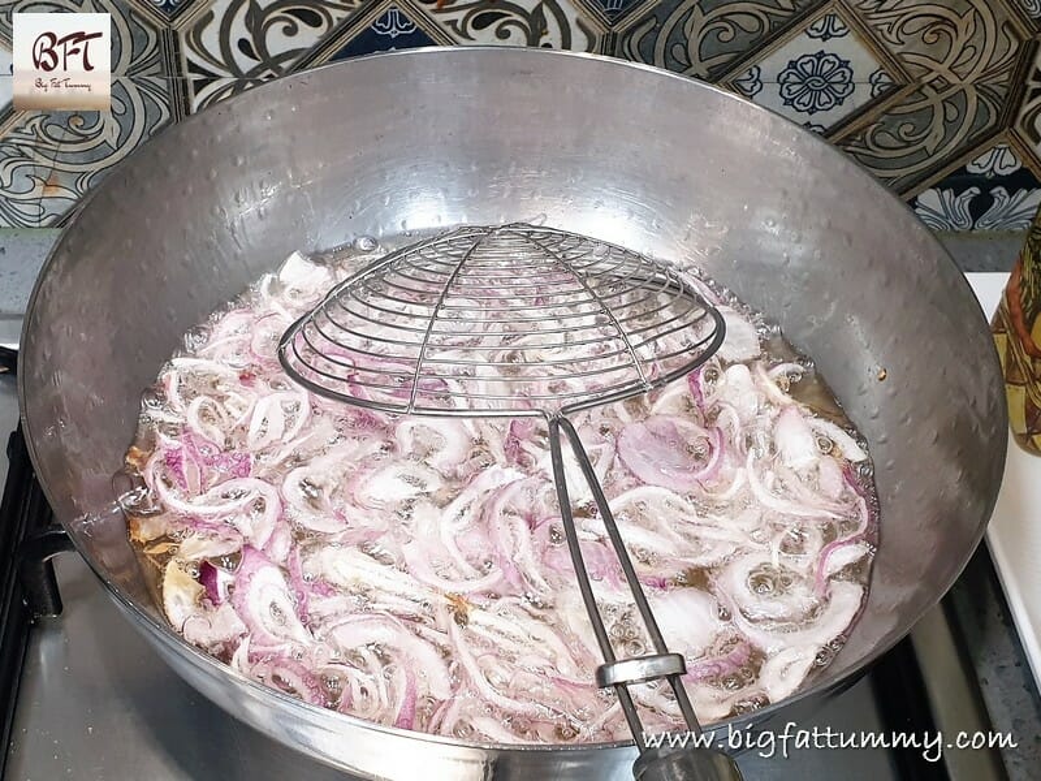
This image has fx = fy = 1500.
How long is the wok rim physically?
I'd say 33.0 centimetres.

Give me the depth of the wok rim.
Roughly 47.6 centimetres.

